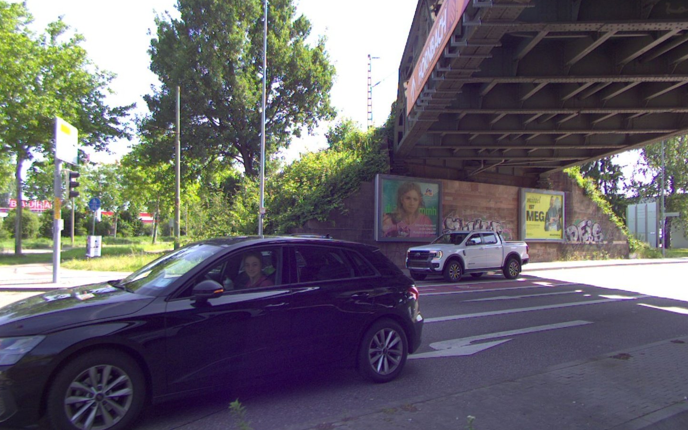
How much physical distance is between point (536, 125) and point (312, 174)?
29.4 feet

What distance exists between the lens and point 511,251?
61.9ft

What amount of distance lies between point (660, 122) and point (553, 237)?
1151cm

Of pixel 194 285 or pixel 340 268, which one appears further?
pixel 340 268

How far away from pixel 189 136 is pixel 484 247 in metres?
16.8

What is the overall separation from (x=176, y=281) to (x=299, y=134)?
3232 cm

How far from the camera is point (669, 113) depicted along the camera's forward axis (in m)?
17.5

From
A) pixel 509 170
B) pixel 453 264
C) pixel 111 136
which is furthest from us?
pixel 509 170

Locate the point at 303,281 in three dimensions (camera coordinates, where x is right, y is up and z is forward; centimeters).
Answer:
(-47, -72, 521)

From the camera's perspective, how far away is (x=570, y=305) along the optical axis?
387 inches

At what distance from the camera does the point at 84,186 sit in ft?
217

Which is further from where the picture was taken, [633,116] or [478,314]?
[633,116]

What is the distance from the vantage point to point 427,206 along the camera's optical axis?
73.1 ft

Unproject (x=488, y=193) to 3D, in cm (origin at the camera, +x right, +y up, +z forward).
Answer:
(752, 106, 2517)

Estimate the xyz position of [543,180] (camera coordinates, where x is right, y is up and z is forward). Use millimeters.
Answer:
(11754, 1972, 28701)

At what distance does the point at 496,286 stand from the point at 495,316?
5.47 metres

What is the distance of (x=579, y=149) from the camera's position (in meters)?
23.3

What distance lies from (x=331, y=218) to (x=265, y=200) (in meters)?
4.10

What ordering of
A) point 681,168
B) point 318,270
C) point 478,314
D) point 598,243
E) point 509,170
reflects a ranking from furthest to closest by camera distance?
point 681,168 > point 598,243 > point 509,170 > point 478,314 > point 318,270

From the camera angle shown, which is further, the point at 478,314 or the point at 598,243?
the point at 598,243

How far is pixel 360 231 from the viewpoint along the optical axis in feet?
66.5

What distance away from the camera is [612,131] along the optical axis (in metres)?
20.3

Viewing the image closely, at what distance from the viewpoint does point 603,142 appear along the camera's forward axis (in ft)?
66.4
